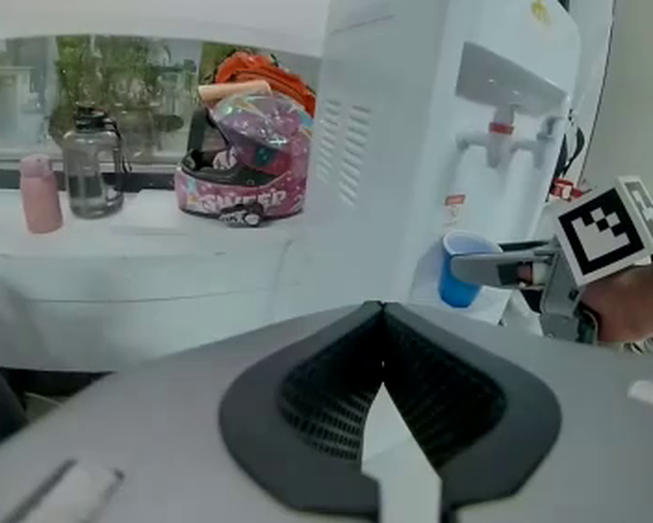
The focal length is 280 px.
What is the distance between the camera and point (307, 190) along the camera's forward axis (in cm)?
47.2

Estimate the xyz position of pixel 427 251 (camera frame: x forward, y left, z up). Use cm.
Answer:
(29.4, -10.8, 0.8)

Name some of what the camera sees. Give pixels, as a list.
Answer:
- low window (136,84)

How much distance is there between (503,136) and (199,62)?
0.757m

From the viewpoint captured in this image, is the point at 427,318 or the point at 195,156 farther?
the point at 195,156

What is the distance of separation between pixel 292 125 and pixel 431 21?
0.372 metres

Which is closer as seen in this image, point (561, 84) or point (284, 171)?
point (561, 84)

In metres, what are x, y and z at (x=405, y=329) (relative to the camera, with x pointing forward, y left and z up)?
(0.102, -0.028, -0.025)

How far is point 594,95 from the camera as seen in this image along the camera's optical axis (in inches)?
28.12

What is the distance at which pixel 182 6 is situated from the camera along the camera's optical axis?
0.478m

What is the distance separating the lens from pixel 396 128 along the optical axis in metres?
0.230

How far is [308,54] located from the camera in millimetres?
635

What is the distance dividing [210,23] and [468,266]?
777 mm

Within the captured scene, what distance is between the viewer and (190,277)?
50.2 cm

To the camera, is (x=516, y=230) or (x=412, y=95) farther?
(x=516, y=230)

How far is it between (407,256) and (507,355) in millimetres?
199

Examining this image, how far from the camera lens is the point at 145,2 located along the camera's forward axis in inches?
17.52

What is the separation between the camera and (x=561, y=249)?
0.186 m
